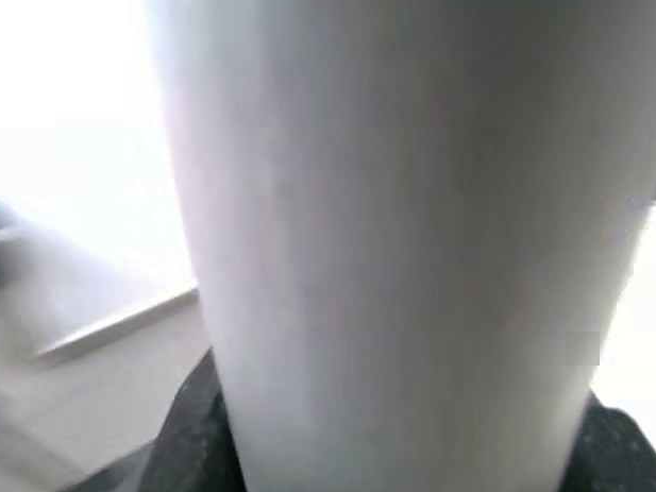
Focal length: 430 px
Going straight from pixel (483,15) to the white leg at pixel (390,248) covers 0.9 in.
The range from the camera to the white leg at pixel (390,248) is 1.9 in.
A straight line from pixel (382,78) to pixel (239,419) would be 2.0 in long.
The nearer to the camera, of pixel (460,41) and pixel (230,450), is pixel (460,41).
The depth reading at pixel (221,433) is 2.5 in.
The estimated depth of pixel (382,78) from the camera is 1.6 in.
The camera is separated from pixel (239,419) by 2.5 in.
